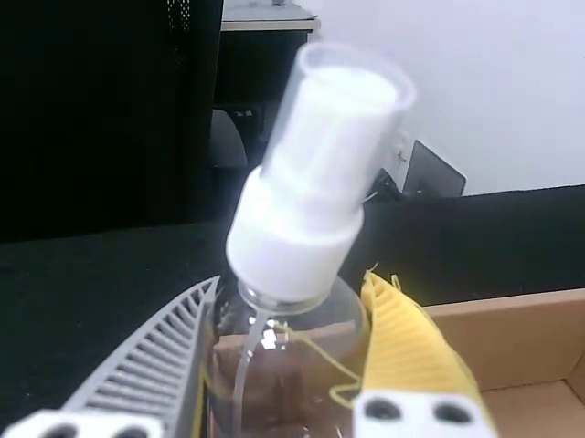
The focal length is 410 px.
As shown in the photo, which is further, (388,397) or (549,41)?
(549,41)

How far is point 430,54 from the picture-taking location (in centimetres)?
120.0

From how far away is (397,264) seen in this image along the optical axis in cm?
27.4

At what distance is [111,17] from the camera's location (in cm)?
35.1

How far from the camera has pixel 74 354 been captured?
0.695 ft

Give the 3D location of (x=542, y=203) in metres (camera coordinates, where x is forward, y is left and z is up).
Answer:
(0.340, -0.212, 0.009)

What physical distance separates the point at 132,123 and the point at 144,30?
0.284 feet

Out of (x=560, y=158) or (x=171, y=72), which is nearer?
(x=171, y=72)

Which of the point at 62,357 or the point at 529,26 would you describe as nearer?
the point at 62,357

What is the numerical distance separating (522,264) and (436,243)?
5.4 cm

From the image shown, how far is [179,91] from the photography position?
1.325ft

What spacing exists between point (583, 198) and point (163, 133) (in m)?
0.38

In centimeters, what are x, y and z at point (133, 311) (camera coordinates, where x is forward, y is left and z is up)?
(23.8, 8.5, -5.6)

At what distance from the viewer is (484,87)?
1.00 metres

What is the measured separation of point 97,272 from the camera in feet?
0.87

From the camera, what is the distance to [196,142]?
43.5cm

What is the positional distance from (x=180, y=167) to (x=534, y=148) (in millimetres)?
776

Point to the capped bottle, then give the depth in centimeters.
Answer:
[275, 360], 9.9 centimeters
